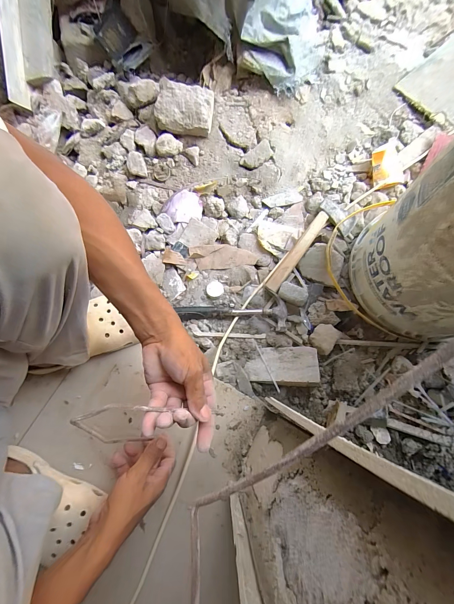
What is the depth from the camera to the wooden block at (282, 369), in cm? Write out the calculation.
Edge pixels: (244, 367), (319, 367)
True size parallel to the image plane ~ 16.1 cm
Size in the image = 319 - 244 = 75 px
Focal length ~ 260 px
Distance from the camera = focal length * true size / size in the image = 260 * 16.1 / 75 = 55.8 cm
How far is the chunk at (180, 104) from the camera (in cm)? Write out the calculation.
Edge pixels: (155, 102), (213, 116)
True size parallel to the image plane ~ 15.1 cm
Size in the image = sqrt((213 - 155)**2 + (116 - 102)**2) = 60 px
Distance from the camera = focal length * true size / size in the image = 260 * 15.1 / 60 = 65.4 cm
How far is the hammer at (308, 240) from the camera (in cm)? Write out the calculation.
Edge pixels: (336, 204), (272, 292)
True size parallel to the image plane ~ 25.7 cm
Size in the image = sqrt((336 - 272)**2 + (292 - 204)**2) = 109 px
Distance from the camera = focal length * true size / size in the image = 260 * 25.7 / 109 = 61.3 cm
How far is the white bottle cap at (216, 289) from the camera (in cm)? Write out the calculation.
Edge pixels: (205, 289), (224, 289)
True size parallel to the image plane ~ 4.3 cm
Size in the image = 224 - 205 = 19 px
Distance from the camera = focal length * true size / size in the image = 260 * 4.3 / 19 = 58.8 cm
